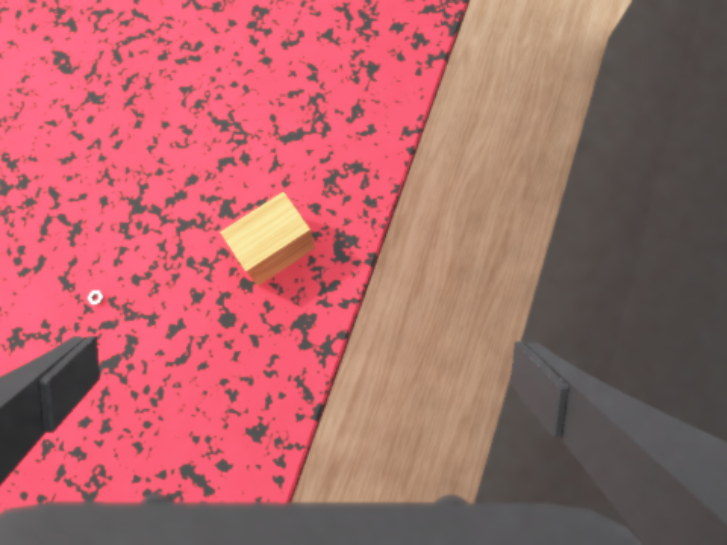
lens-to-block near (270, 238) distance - 41 centimeters
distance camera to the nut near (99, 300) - 44 centimeters
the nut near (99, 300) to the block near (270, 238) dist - 15 centimeters
